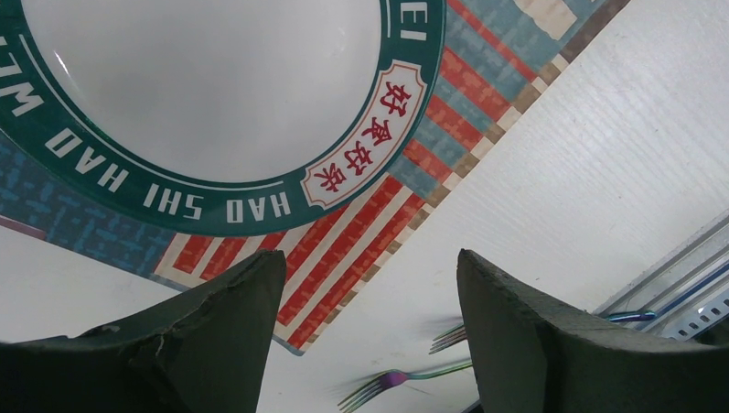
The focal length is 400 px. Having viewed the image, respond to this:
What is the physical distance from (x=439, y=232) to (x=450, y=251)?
2.0cm

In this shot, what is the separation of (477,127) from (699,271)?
0.850ft

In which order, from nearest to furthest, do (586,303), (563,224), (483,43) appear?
(483,43) → (563,224) → (586,303)

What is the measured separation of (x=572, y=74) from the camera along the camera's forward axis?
21.2 centimetres

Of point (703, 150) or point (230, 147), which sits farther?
point (703, 150)

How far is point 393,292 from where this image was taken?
11.23 inches

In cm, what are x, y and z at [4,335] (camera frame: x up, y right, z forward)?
(-8.5, -23.9, 26.5)

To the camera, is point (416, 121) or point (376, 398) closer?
point (416, 121)

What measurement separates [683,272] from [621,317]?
61mm

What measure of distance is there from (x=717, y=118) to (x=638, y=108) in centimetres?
5.7

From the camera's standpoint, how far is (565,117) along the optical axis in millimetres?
226

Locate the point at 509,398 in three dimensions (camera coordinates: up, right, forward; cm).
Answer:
(-4.5, 3.4, 9.2)

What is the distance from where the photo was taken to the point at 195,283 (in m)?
0.256

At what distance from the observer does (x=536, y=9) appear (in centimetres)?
18.9

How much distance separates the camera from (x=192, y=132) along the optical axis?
0.649 ft

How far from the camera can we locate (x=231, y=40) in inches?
7.03

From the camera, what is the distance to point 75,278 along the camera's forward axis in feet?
0.808

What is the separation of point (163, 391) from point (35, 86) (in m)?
0.174

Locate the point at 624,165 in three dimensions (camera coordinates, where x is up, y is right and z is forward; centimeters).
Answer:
(2.6, 16.6, 24.9)

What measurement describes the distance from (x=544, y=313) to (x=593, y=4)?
0.576 ft

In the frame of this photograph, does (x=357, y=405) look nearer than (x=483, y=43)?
No

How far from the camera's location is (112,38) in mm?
172

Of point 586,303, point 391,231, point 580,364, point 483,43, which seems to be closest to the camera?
point 580,364
